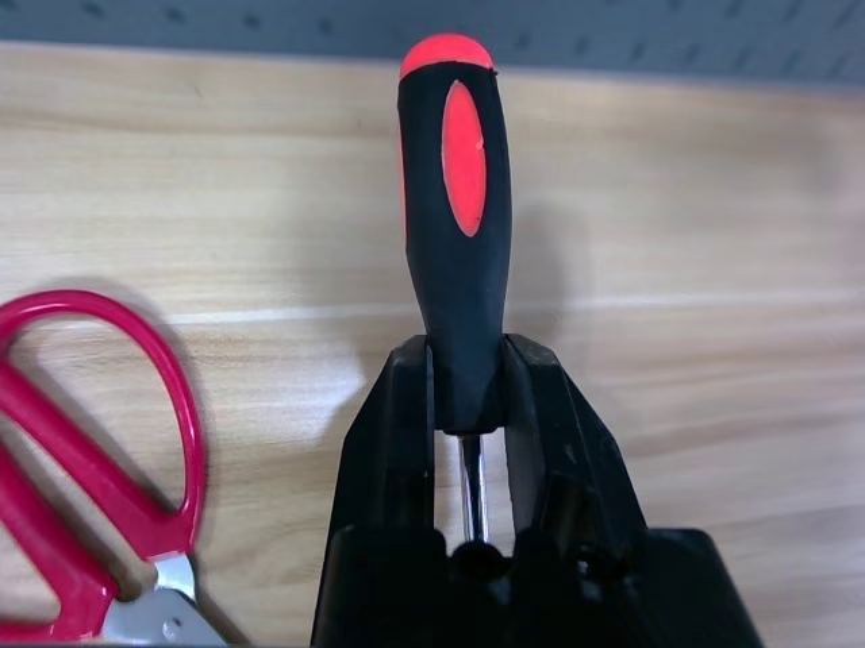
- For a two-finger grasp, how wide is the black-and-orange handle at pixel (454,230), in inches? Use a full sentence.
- For the black-and-orange handle at pixel (454,230), the width is 0.9 in.
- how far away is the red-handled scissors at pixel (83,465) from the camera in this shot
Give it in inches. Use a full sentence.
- The camera sees the red-handled scissors at pixel (83,465) at a depth of 5.8 in.
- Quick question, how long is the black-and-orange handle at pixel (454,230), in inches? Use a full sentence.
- In real life, the black-and-orange handle at pixel (454,230) is about 3.5 in long.
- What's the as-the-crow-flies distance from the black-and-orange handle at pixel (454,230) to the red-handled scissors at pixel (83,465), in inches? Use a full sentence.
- The straight-line distance between the black-and-orange handle at pixel (454,230) and the red-handled scissors at pixel (83,465) is 4.8 in.
